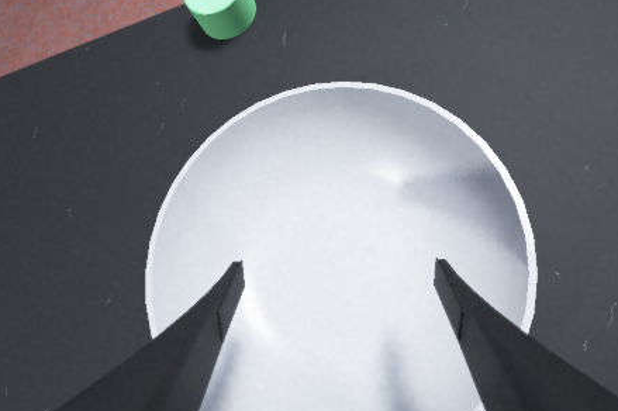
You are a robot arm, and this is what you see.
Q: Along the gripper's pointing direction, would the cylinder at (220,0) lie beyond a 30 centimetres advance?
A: no
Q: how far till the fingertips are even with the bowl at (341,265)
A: 5.9 centimetres
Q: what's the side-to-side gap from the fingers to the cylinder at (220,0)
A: left 7.6 centimetres
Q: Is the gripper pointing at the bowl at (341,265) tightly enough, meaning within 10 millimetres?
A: no
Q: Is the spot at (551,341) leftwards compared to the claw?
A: no
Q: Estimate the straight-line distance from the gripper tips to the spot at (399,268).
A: 6.8 centimetres
